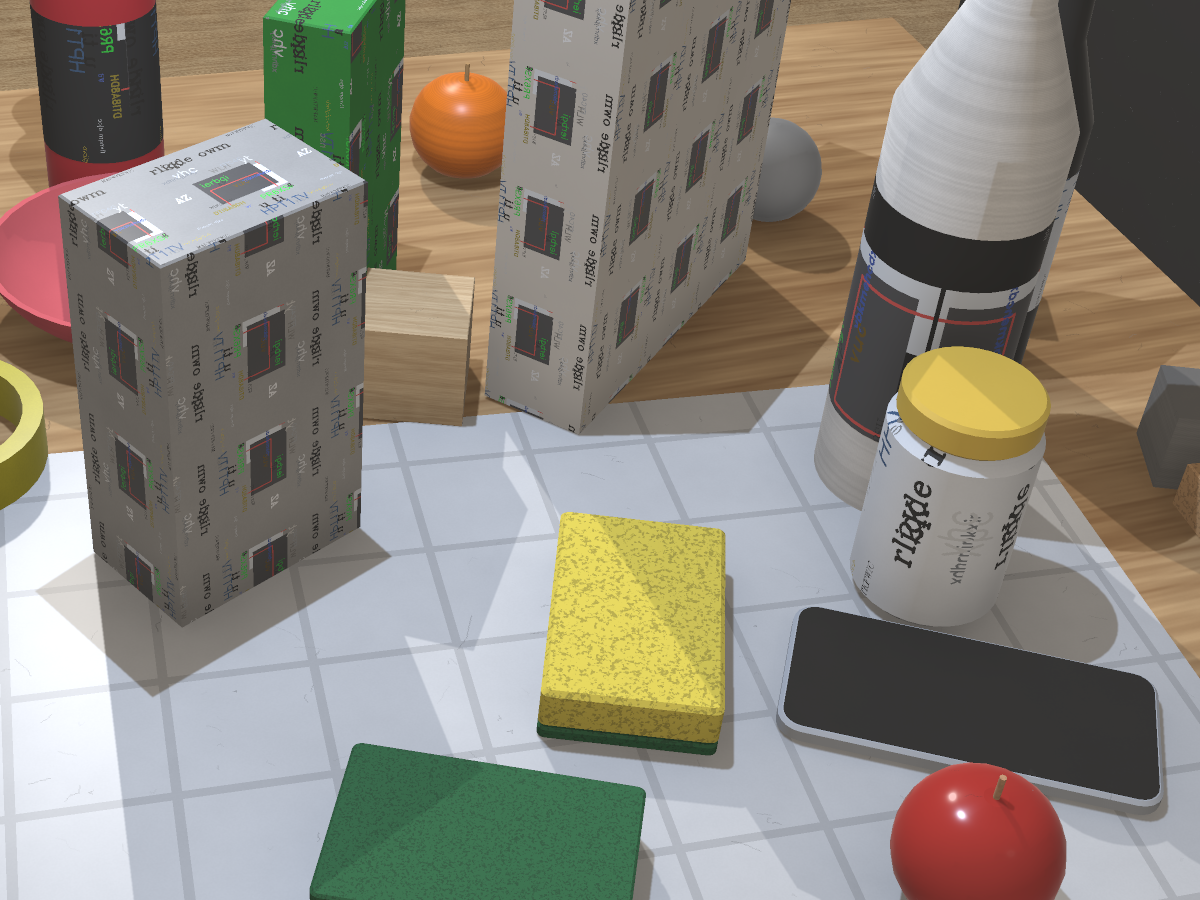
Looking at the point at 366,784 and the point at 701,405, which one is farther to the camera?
the point at 701,405

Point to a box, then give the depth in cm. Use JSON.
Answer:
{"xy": [219, 362], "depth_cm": 66.4}

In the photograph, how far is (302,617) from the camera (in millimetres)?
737

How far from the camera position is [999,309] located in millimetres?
754

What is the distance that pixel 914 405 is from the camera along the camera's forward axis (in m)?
0.714

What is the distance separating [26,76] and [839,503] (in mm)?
2072

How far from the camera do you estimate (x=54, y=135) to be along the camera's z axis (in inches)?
36.07

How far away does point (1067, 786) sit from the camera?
69.7 cm

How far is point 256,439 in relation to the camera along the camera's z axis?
70.2cm

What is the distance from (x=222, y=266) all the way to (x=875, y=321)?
11.11 inches

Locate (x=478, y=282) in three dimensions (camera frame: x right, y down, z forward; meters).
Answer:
(-0.063, -0.087, 0.941)

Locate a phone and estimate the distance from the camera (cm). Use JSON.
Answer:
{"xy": [972, 708], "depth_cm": 72.3}

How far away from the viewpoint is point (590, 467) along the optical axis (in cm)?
83.0

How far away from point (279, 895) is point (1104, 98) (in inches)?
29.95

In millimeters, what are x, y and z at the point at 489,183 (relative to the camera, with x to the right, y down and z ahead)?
(-62, -149, 1019)

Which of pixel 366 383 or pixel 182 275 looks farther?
pixel 366 383

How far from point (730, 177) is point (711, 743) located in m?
0.324

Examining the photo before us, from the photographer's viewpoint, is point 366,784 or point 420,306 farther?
point 420,306

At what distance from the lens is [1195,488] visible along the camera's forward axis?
2.737 ft
